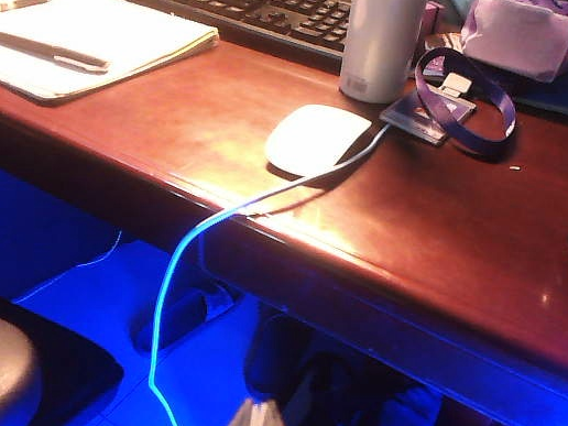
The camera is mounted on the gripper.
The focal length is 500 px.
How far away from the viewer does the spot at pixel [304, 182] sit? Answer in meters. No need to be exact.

0.35

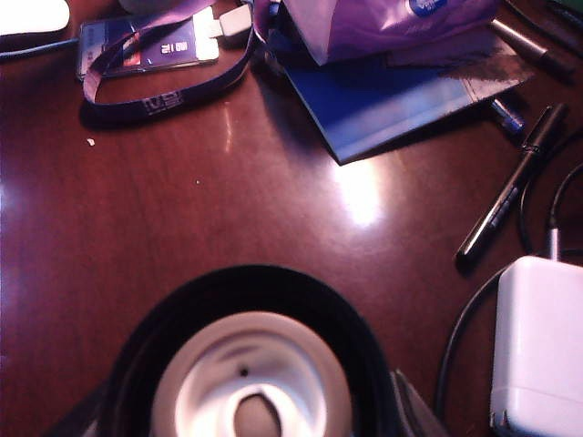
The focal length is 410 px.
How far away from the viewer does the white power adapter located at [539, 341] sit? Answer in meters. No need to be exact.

0.18

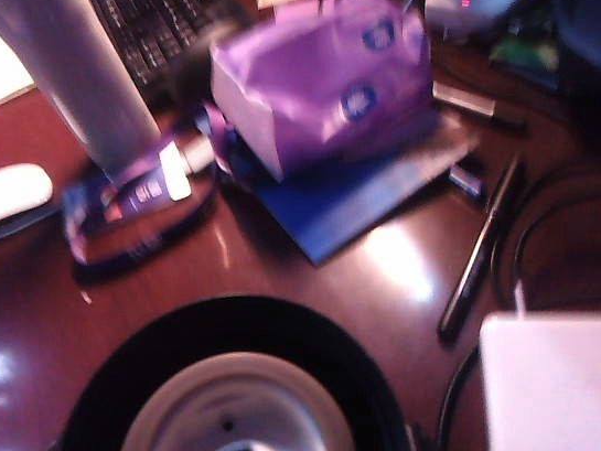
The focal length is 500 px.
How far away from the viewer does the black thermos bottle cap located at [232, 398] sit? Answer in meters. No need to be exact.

0.09

